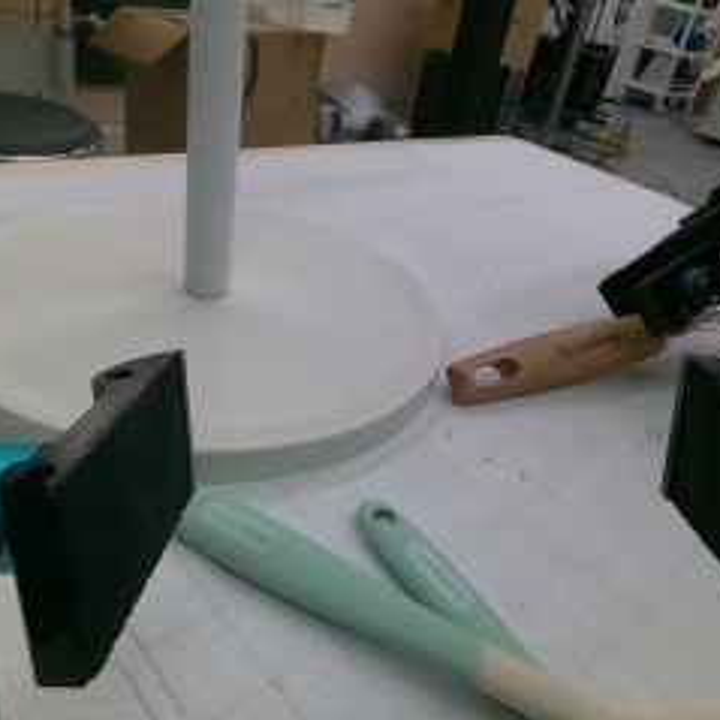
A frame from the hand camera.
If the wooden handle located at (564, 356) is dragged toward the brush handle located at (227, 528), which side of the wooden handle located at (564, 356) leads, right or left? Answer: Left.
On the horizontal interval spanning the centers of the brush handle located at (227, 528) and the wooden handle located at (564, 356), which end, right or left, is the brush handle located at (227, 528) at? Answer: Left.
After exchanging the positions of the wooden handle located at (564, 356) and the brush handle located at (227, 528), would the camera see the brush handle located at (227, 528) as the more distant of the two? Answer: Yes.
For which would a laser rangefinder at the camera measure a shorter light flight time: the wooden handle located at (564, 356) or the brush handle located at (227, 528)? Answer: The brush handle.
